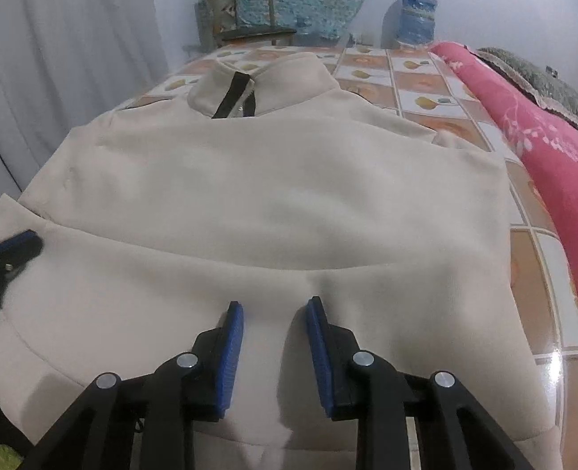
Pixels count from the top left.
**Question:** What's the distance to the tile-patterned cover near (410,78) from the camera position?
**Answer:** Somewhere near 38.7 centimeters.

**Question:** How much distance separates the camera from the surface at (188,26)?
**Answer:** Close to 147.2 centimeters.

**Question:** Am I right that the surface at (137,45) is closer to the camera than the cream sweatshirt near (277,198), or not? (yes/no)
**Answer:** no

**Question:** Quick check: how far is the surface at (188,26) from the tile-patterned cover near (410,78)?
**Answer:** ~190.5 centimeters

**Question:** Checking: how far is the surface at (474,332) from my camera right now?
**Answer:** Estimated at 9.6 centimeters.

